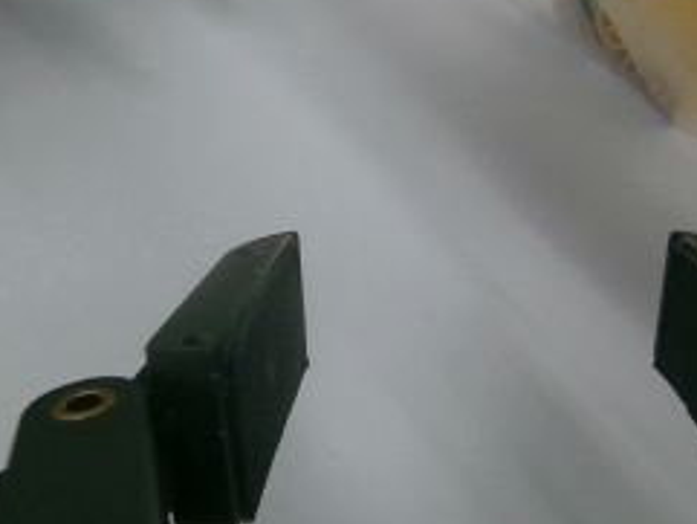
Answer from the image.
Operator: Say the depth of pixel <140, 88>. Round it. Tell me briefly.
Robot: Maybe 22 cm.
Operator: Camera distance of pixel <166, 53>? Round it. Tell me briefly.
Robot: Around 23 cm.
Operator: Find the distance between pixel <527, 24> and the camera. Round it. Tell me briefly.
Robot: 20 cm from the camera.
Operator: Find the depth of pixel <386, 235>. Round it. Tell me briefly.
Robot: Somewhere near 17 cm.
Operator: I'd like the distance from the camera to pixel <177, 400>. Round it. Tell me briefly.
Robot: Roughly 7 cm.
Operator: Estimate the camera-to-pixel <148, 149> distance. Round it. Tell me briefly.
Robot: Around 21 cm.
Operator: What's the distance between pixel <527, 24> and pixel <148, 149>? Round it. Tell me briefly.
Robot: approx 13 cm
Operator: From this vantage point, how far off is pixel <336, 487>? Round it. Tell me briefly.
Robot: Around 14 cm.
